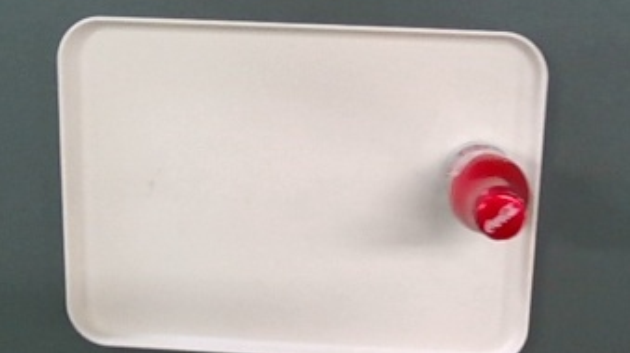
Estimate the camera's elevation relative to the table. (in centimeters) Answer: 56.9 cm
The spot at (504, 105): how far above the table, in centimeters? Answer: 0.0 cm
